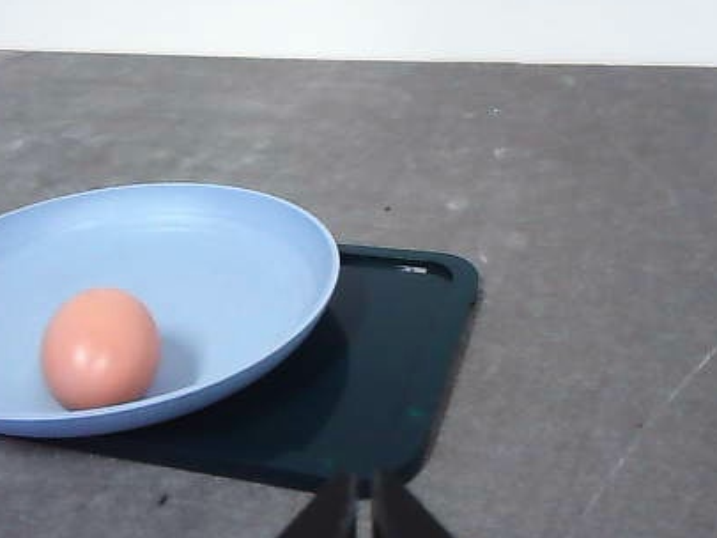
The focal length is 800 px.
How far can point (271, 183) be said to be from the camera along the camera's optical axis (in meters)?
0.52

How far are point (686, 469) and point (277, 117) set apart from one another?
423mm

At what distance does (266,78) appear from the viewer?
703mm

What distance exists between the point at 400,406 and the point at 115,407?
107 mm

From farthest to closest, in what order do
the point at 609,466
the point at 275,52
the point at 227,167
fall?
the point at 275,52 > the point at 227,167 > the point at 609,466

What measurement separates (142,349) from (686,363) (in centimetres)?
22.1

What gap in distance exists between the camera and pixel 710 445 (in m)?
0.29

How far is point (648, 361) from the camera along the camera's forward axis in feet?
1.11

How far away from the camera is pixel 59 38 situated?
796mm

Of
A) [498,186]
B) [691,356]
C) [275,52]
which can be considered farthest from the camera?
[275,52]

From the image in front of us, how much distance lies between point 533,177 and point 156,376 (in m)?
0.28

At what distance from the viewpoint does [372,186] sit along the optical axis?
503 millimetres

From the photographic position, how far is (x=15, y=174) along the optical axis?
544mm

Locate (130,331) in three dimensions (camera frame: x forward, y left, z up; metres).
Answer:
(0.301, 0.086, -0.024)

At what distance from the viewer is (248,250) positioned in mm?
408

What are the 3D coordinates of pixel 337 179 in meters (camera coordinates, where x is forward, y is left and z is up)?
(0.514, 0.014, 0.057)

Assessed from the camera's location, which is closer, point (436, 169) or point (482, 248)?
point (482, 248)

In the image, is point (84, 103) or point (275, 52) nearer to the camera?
point (84, 103)

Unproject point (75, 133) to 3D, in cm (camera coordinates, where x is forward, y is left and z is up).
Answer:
(60.7, 21.2, 10.1)

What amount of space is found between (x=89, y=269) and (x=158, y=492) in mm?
157

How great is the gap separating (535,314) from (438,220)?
0.352 feet

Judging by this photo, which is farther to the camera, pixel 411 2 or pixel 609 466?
pixel 411 2

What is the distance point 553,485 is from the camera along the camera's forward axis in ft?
0.92
